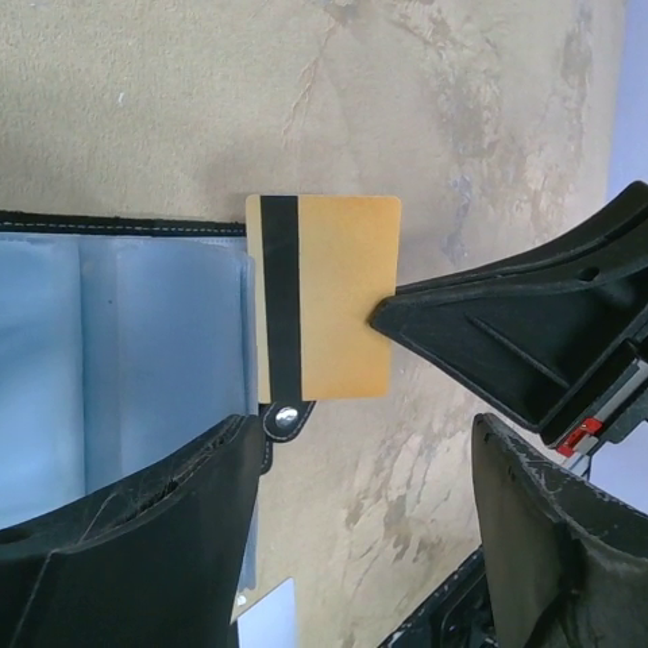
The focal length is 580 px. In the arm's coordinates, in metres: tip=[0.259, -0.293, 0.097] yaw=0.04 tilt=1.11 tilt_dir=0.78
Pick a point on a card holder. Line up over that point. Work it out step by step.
Card holder: at (34, 340)
Where the gripper would land: (166, 379)
Offset right in the picture: about -0.040 m
Offset up in the picture: about 0.020 m
Picture right, in the arm's axes = (cos(yaw), sin(yaw)) = (cos(0.04), sin(0.04)) = (0.999, 0.040)
Picture up, in the arm's axes = (-sin(yaw), cos(yaw)) = (-0.040, 0.999)
Move = offset right * picture right + offset up * picture up = -0.040 * (0.999, 0.040) + 0.020 * (-0.040, 0.999) = (-0.041, 0.018) m
Goal = tip + move = (0.259, -0.293) + (-0.041, 0.018) = (0.218, -0.275) m
Length of the move = sqrt((-0.041)^2 + 0.018^2) = 0.045 m
Lined up to begin with (within 0.02 m)? 0.045 >= 0.02, so no
